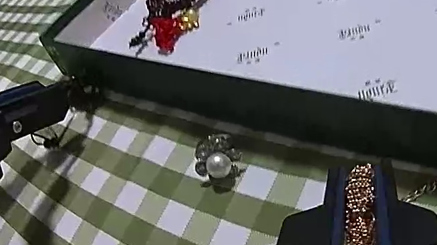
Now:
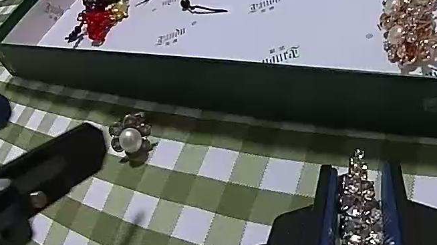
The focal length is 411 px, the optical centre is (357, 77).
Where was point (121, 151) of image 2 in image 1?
[205, 175]
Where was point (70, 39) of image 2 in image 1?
[133, 43]
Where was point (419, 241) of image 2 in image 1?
on the gripper
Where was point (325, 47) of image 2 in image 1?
[422, 84]
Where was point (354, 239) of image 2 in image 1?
out of view
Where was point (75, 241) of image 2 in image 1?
out of view
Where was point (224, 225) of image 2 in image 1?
out of view
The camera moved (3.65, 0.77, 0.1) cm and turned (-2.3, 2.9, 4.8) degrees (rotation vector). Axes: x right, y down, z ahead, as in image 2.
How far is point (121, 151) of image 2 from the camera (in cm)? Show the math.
Match in image 1: (205, 175)
Lens distortion: too large to triangulate
Depth ≈ 16.1 cm
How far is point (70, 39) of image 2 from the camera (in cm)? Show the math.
Match in image 1: (133, 43)
Lens distortion: too large to triangulate
Depth ≈ 23.6 cm
